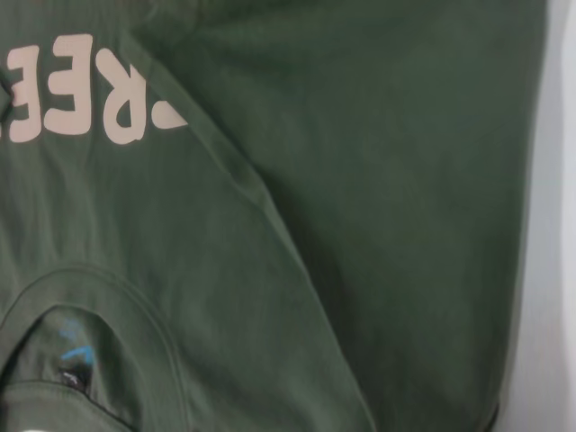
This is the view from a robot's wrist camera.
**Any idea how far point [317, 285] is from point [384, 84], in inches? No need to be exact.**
3 in

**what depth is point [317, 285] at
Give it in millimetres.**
221 mm

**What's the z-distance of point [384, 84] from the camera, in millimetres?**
206 mm

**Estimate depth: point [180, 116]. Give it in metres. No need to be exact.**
0.26 m

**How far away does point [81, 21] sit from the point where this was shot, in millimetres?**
299 mm

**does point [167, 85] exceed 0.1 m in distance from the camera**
yes

